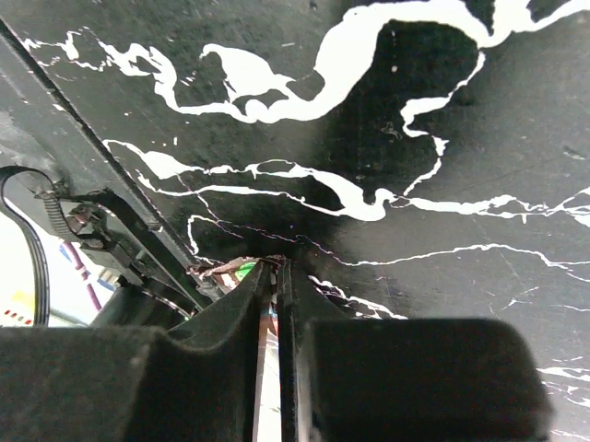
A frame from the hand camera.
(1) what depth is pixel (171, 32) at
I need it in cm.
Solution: Depth: 9.1 centimetres.
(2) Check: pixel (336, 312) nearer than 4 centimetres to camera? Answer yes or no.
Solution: No.
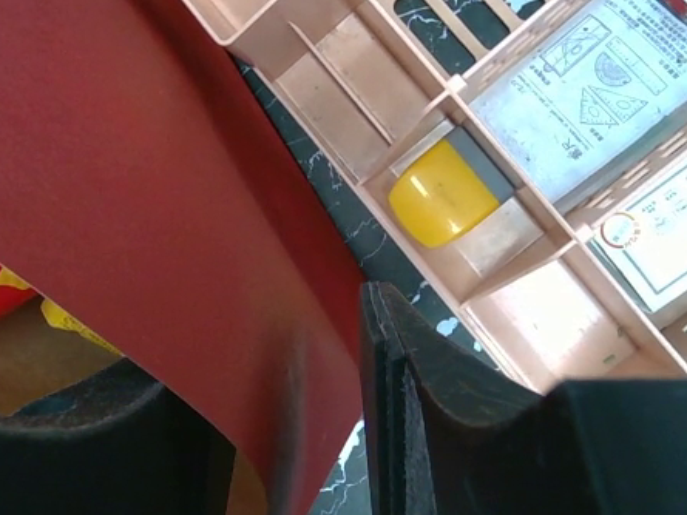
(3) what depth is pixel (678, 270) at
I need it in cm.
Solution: Depth: 28.4 centimetres.
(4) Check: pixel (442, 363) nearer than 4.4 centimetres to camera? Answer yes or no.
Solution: No.
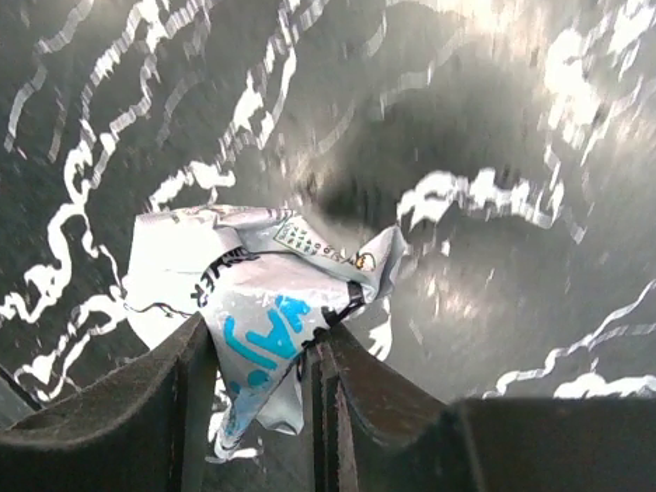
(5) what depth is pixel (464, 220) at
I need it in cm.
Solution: Depth: 24.0 centimetres.
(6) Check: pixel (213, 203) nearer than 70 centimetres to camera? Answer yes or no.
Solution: Yes.
